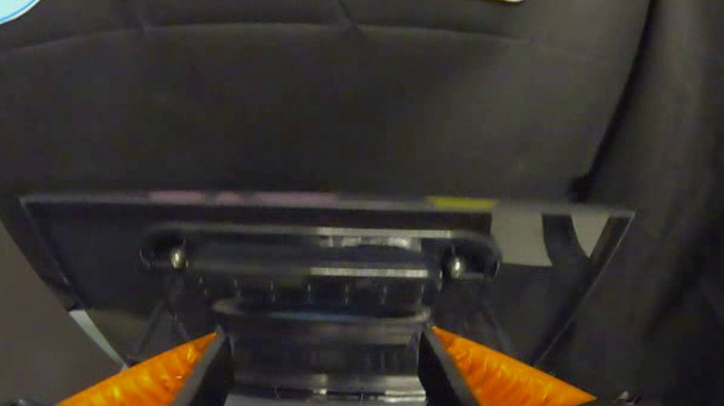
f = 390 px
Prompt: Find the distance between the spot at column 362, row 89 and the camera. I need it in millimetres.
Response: about 587 millimetres

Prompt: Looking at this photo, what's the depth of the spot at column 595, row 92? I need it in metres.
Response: about 0.613 metres

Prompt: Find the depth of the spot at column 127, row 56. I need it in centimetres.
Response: about 48.9 centimetres

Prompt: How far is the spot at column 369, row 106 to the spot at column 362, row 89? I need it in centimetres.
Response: about 3.5 centimetres

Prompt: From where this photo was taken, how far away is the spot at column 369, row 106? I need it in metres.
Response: about 0.608 metres

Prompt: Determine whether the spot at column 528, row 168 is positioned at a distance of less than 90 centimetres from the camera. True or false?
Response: true

